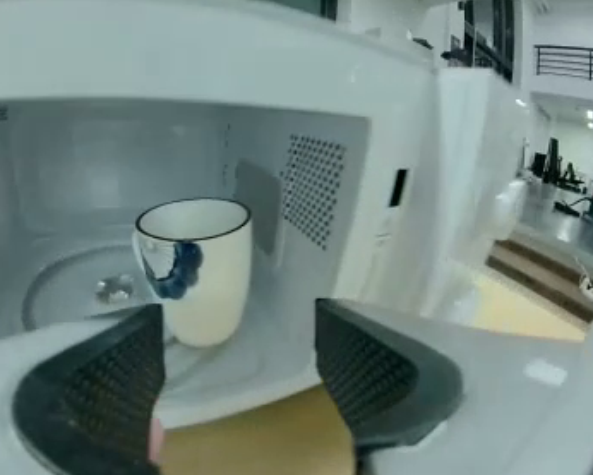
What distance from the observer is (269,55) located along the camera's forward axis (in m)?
0.077

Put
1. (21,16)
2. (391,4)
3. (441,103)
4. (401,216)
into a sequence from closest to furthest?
(21,16) < (441,103) < (401,216) < (391,4)

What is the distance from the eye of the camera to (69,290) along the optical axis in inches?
7.38

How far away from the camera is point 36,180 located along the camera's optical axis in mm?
220

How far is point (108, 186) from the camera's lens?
285 millimetres

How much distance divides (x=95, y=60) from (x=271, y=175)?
0.167m

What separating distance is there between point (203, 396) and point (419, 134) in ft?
0.670

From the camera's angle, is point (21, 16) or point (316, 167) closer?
point (21, 16)

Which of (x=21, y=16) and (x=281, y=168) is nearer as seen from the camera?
(x=21, y=16)

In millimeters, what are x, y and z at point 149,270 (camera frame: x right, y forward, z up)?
(-85, 138, -22)

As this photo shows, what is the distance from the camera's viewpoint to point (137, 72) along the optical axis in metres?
0.058

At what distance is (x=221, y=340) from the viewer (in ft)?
0.618

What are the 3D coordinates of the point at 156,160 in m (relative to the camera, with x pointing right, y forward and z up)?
(-0.190, 0.308, 0.103)

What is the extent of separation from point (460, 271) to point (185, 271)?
6.71 inches

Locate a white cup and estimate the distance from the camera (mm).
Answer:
(194, 270), 136 mm

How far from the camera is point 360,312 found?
0.279 feet

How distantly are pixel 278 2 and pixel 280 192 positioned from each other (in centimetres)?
278.8

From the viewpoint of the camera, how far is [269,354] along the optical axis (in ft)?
0.638
